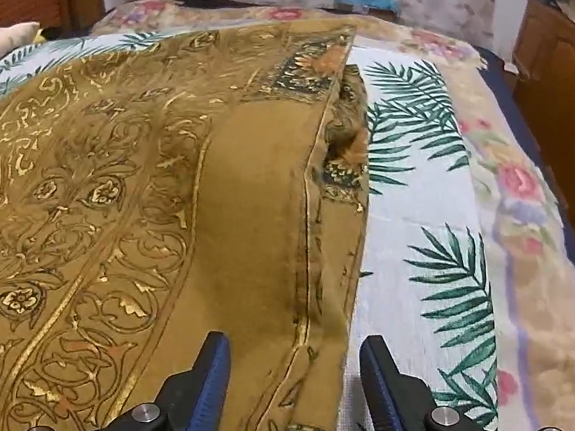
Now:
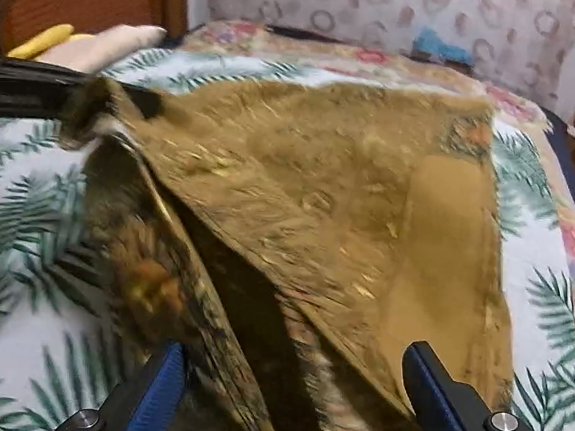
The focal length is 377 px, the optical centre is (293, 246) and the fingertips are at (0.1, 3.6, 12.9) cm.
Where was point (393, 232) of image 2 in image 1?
[182, 222]
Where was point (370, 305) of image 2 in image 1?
[137, 329]
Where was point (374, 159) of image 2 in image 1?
[168, 122]
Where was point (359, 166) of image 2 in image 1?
[155, 135]
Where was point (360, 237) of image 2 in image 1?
[147, 232]
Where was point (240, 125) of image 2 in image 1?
[58, 112]
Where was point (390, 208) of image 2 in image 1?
[177, 188]
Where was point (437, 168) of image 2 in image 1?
[242, 120]
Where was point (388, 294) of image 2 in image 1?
[165, 311]
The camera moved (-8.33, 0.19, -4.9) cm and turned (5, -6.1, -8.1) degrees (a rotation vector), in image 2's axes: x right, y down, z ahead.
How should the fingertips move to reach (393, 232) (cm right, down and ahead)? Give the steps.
Match in image 1: (182, 222)
Lens distortion: small
Corrected for the turn = (182, 222) rotated by (-5, 6.1, 8.1) degrees = (227, 243)
Shift in x = 227 - 393 = -166 px
Pixels from centre = 227 - 293 = -66 px
Depth = (focal length · move right - pixels from centre · move ahead) / shift = (377 · (-8.33) - (-66) · (-4.9)) / (-166) = (-3140.41 - 323.4) / (-166) = -3463.81 / (-166) = 20.9 cm
Right of the camera = (x - centre x) · depth / focal length = (393 - 293) · 20.9 / 377 = 5.5 cm
Down from the camera = (y - centre y) · depth / focal length = (232 - 246) · 20.9 / 377 = -0.8 cm
Offset = (right, down, depth) - fingertips = (5.5, -0.8, 20.9) - (0.1, 3.6, 12.9) = (5.4, -4.4, 8.0) cm
Between the fingers? no
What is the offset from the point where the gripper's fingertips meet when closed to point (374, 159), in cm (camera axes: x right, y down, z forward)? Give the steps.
Match in image 1: (168, 122)
Lens distortion: significant, but it mostly cancels in the depth
Corrected for the turn = (168, 122) rotated by (-5, 6.1, 8.1) degrees = (229, 148)
Shift in x = 229 - 374 = -145 px
Pixels from centre = 229 - 293 = -64 px
Depth = (focal length · move right - pixels from centre · move ahead) / shift = (377 · (-8.33) - (-64) · (-4.9)) / (-145) = (-3140.41 - 313.6) / (-145) = -3454.01 / (-145) = 23.8 cm
Right of the camera ≈ 5.3 cm
Down from the camera ≈ -5.8 cm
Offset = (right, down, depth) - fingertips = (5.3, -5.8, 23.8) - (0.1, 3.6, 12.9) = (5.2, -9.4, 10.9) cm
Between the fingers? no
